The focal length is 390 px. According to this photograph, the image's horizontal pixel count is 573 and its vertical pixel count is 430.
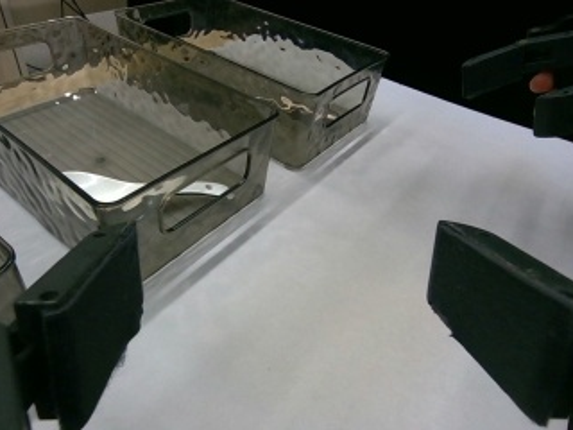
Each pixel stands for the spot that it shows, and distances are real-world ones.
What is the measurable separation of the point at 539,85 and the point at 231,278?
0.249 m

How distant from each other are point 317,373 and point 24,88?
1.239 ft

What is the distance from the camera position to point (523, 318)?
0.068 meters

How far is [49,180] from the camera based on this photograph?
0.686 ft

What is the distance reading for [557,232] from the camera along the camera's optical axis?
35.6 cm

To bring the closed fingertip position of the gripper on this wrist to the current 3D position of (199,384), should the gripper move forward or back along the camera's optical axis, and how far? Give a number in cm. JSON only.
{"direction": "forward", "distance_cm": 9.2}

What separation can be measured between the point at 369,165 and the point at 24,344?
0.359 meters

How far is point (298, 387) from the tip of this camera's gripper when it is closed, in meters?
0.134

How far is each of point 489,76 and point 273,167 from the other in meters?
0.183

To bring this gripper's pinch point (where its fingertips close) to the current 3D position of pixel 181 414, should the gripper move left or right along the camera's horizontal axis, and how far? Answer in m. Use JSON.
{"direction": "left", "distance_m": 0.054}

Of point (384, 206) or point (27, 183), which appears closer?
point (27, 183)

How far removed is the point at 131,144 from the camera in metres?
0.354

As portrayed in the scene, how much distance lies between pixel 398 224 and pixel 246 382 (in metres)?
0.185

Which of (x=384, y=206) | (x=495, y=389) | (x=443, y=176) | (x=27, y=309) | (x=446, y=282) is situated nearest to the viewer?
(x=27, y=309)

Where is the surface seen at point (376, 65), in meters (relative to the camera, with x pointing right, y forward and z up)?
(0.089, 0.395, 0.149)

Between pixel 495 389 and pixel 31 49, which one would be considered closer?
pixel 495 389

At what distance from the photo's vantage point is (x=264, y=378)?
8.45 inches

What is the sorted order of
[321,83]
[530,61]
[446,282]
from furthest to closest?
[321,83] > [530,61] > [446,282]

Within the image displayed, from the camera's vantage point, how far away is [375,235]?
0.316 m

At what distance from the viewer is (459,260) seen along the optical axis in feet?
0.261

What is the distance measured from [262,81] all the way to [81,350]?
0.299 m

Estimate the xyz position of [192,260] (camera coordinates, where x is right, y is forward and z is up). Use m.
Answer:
(-0.066, 0.267, -0.032)

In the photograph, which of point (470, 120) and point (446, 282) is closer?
point (446, 282)

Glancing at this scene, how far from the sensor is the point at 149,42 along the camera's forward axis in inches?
15.26

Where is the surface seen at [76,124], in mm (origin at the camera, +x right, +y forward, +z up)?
(-206, 365, 89)

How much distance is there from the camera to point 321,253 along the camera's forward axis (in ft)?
0.960

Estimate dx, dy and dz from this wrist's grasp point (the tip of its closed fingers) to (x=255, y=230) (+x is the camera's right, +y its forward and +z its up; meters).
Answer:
(-0.025, 0.185, -0.004)
